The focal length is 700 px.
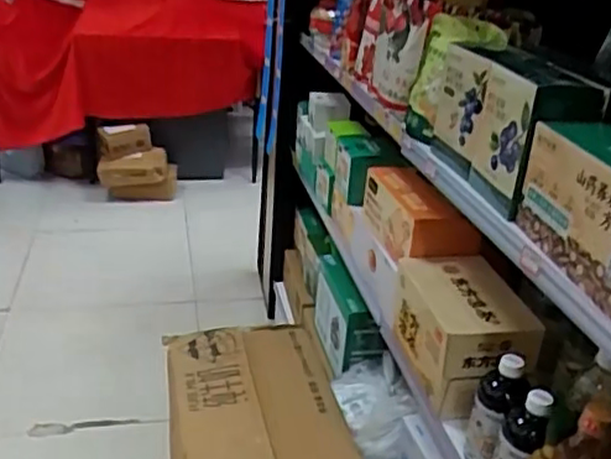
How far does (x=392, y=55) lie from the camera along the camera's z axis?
1227mm

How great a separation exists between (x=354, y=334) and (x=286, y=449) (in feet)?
1.449

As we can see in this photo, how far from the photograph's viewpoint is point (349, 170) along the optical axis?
154.1 centimetres

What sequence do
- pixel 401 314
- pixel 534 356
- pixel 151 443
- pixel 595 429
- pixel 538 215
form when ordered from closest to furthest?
1. pixel 595 429
2. pixel 538 215
3. pixel 534 356
4. pixel 401 314
5. pixel 151 443

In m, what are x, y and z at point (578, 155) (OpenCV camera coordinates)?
(0.286, -0.078, 0.728)

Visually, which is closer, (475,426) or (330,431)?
(475,426)

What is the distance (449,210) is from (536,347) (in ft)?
0.917

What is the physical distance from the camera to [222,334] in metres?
1.497

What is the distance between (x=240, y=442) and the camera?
1224mm

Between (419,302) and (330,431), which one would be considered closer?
(419,302)

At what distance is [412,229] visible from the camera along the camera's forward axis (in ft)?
3.794

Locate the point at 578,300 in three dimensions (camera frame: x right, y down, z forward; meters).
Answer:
(0.276, 0.071, 0.702)

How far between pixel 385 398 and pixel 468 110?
0.751 meters

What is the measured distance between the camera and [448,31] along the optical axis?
1.103 meters

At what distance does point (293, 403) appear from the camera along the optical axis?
131.8cm

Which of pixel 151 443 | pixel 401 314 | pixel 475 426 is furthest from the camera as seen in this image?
pixel 151 443

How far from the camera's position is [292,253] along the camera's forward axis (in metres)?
2.330

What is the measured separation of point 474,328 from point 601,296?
35.9cm

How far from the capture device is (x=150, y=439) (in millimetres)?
1891

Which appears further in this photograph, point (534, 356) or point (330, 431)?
point (330, 431)

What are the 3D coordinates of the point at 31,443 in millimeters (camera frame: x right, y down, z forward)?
(-717, 560, 1854)

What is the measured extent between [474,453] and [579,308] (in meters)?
0.367

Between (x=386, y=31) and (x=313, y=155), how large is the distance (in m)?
0.596
